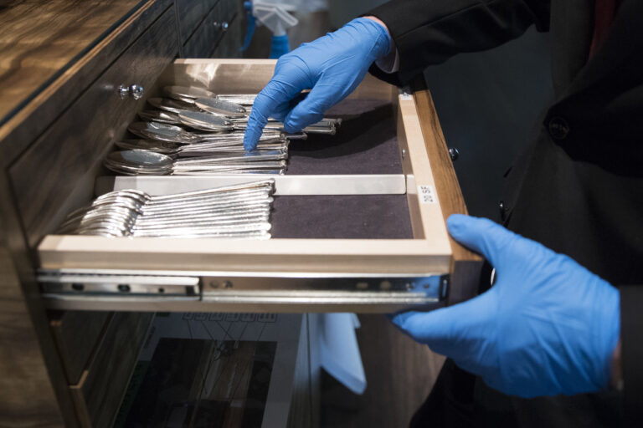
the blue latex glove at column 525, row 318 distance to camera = 68.3 cm
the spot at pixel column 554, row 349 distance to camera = 68.3 cm
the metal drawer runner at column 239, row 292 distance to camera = 70.0 cm
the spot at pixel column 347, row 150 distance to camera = 93.9 cm
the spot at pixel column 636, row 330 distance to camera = 65.6 cm
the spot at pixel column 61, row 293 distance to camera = 68.7 cm
